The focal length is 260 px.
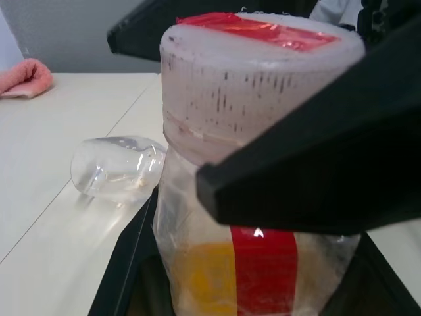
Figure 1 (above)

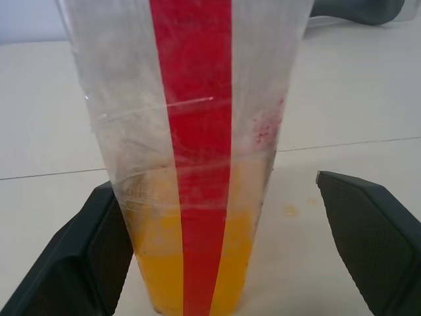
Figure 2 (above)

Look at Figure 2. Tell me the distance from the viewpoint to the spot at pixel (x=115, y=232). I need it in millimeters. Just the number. 69
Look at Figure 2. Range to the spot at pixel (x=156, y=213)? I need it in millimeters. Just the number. 65
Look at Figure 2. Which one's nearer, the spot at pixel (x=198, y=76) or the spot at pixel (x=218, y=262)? spot at pixel (x=198, y=76)
